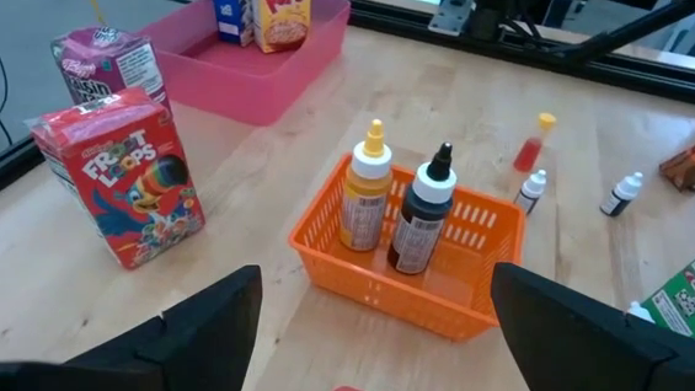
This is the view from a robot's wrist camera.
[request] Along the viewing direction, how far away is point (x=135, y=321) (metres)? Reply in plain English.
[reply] Depth: 0.280 metres.
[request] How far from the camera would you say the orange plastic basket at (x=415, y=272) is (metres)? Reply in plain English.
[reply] The orange plastic basket at (x=415, y=272) sits about 0.322 metres away.
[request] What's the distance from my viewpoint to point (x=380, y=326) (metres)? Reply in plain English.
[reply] Looks like 0.294 metres.
